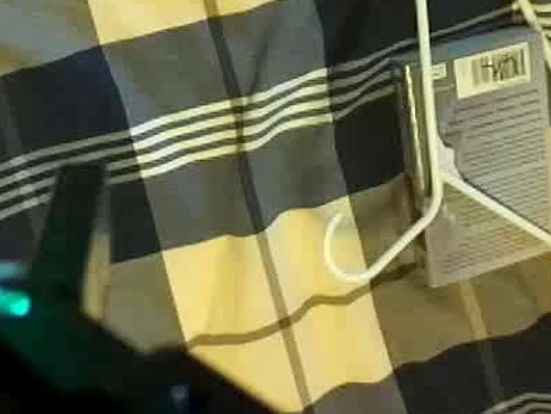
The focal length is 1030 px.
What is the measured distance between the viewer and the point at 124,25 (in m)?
0.67

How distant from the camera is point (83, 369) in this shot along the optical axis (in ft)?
0.33

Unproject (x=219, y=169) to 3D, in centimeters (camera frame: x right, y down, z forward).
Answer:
(-4.0, -2.7, 72.7)

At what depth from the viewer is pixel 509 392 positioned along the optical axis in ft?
2.81

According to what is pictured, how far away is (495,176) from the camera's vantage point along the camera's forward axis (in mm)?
764

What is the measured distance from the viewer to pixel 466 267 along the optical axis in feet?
2.59

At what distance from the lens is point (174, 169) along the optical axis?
28.29 inches

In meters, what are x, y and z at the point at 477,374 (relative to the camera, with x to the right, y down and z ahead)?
(0.156, 0.129, 0.842)

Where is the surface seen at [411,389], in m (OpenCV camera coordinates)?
(0.104, 0.140, 0.834)

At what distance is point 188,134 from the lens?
0.71 metres

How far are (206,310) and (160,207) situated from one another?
0.09 metres

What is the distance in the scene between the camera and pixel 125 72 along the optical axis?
0.68 metres

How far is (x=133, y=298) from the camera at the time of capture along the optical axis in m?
0.75
